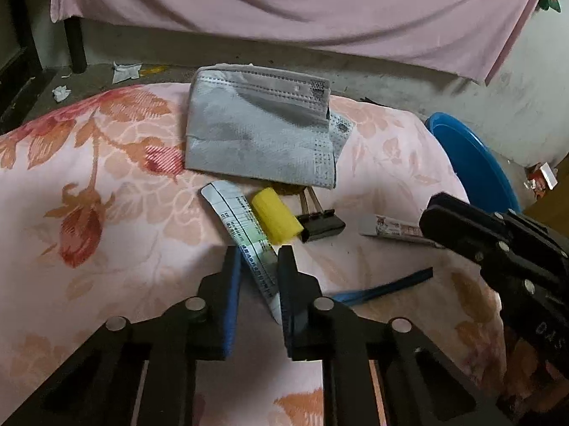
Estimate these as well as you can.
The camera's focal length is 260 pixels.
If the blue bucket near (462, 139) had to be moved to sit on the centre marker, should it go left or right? left
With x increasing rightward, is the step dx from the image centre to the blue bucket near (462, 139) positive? yes
